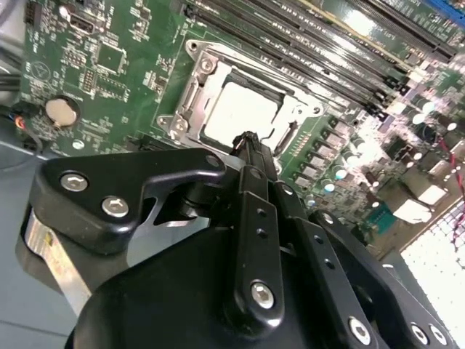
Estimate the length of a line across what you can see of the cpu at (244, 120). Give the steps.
Actual span ~ 4.3 cm
Edges: (215, 106), (269, 133)
Span in the image = sqrt((269 - 215)**2 + (133 - 106)**2) = 60 px
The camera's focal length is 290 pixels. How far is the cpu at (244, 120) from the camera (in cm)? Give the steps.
Depth = focal length * actual span / span in the image = 290 * 4.3 / 60 = 20.8 cm
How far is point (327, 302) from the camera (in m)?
0.071
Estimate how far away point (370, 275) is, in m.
0.097
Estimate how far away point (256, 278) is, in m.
0.068
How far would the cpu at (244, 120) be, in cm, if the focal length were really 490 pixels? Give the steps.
Depth = focal length * actual span / span in the image = 490 * 4.3 / 60 = 35.1 cm
